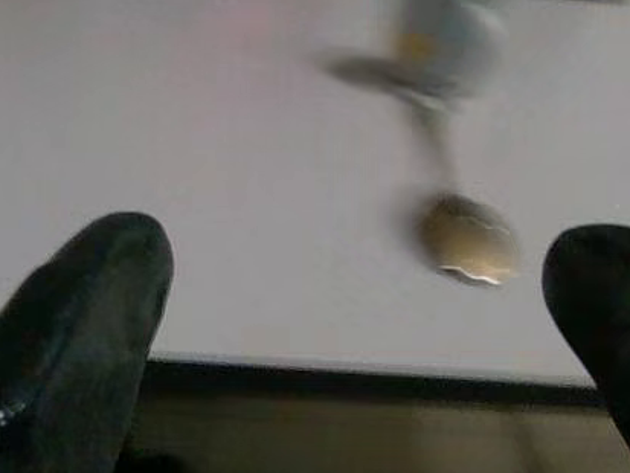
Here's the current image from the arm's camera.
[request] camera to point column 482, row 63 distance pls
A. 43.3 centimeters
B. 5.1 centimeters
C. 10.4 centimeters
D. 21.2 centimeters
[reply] A. 43.3 centimeters
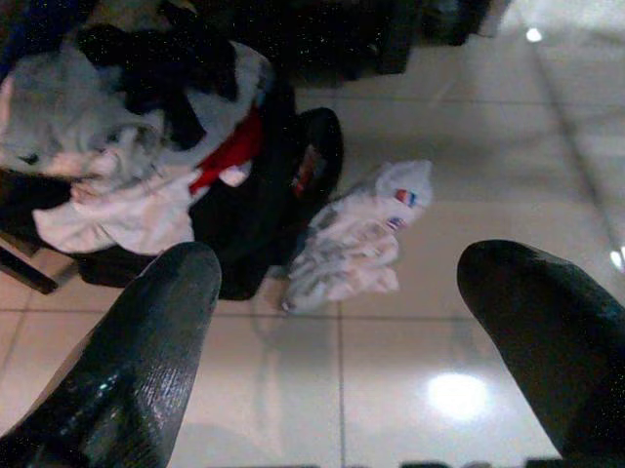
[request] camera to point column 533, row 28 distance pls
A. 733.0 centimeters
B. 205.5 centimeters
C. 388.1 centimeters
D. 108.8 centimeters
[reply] D. 108.8 centimeters
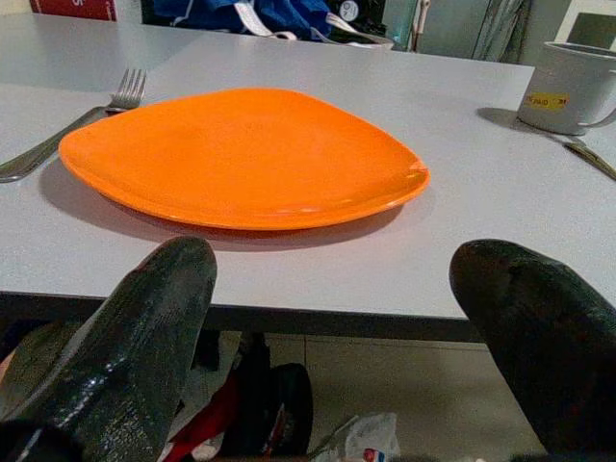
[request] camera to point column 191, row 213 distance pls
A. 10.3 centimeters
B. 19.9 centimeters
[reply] B. 19.9 centimeters
